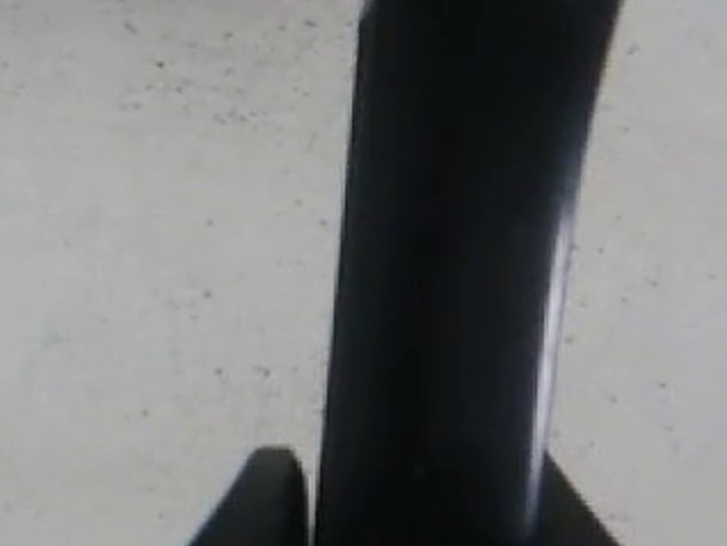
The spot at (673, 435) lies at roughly 6.5 in from the camera.
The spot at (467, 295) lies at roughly 3.1 in from the camera.
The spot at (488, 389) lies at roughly 3.2 in from the camera.
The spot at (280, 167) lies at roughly 6.2 in from the camera.
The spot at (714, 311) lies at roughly 6.3 in from the camera.
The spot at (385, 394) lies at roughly 3.2 in from the camera.
